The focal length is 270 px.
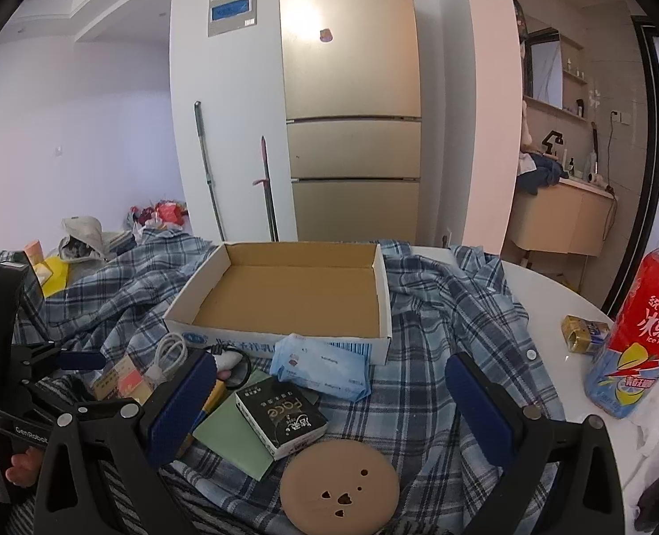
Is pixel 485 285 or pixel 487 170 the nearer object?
pixel 485 285

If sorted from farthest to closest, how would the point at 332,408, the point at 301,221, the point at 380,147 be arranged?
the point at 301,221, the point at 380,147, the point at 332,408

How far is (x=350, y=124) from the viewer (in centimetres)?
92.6

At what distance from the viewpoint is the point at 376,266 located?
369 millimetres

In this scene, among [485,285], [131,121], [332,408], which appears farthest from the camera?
[131,121]

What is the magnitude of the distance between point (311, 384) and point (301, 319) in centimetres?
11.3

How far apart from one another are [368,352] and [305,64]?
102.9 centimetres

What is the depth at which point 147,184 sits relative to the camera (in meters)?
2.599

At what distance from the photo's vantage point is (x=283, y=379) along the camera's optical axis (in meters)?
0.203

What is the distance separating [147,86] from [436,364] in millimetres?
3715

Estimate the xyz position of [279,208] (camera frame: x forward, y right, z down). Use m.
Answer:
(1.674, -0.315, -0.371)

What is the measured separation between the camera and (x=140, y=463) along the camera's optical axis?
4.0 centimetres

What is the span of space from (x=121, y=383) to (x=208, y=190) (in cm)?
172.2

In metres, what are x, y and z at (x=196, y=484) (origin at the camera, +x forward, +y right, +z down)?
(0.131, -0.095, 0.154)

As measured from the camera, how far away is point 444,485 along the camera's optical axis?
0.135 metres

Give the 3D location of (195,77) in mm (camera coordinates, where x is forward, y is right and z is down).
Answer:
(1255, -841, -1206)

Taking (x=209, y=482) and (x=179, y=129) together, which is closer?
(x=209, y=482)

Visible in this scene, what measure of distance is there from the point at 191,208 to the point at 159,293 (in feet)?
5.344

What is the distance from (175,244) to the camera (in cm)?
47.4

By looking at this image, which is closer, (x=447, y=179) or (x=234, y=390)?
(x=234, y=390)

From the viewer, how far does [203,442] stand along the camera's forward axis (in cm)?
16.5

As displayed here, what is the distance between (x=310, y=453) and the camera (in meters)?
0.161

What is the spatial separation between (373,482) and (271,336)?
0.502ft
